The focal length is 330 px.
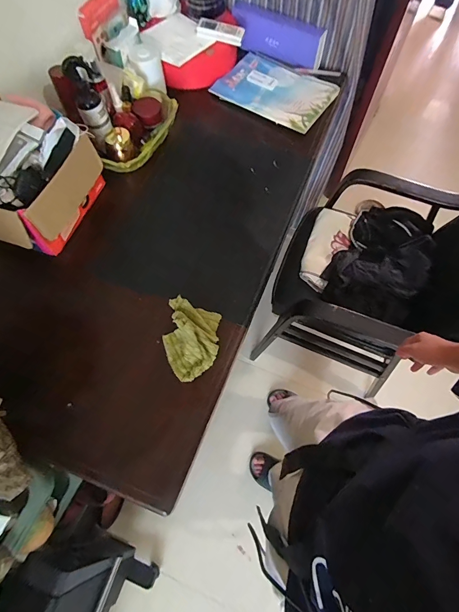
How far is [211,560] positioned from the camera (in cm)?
115.3

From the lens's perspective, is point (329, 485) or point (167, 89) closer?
point (329, 485)

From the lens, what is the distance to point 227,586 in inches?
44.43

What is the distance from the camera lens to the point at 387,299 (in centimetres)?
93.8

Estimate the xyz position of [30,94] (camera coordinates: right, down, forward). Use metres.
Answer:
(-0.486, -0.516, 0.848)

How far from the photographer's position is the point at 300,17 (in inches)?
35.48

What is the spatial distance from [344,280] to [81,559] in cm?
101.0

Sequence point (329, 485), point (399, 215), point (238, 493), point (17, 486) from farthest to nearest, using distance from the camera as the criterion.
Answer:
point (238, 493) > point (399, 215) > point (17, 486) > point (329, 485)

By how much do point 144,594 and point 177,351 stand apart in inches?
36.97

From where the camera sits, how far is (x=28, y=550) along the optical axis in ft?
2.485

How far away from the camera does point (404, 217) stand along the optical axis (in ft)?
3.581

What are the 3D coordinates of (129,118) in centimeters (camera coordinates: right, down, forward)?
(-23.0, -43.2, 79.2)

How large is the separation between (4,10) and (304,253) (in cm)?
94.1

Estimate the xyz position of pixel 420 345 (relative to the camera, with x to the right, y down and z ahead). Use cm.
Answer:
(33.2, 6.9, 56.5)

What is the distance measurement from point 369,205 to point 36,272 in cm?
153.9

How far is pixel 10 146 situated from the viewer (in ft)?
1.988

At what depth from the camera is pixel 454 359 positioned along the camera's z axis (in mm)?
521

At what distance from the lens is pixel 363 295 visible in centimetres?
94.7

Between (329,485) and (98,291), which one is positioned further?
(98,291)

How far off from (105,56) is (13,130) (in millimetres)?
353

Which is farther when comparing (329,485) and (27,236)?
(27,236)

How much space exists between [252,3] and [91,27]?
446 millimetres

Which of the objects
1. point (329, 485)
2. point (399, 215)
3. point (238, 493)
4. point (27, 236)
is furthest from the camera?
point (238, 493)
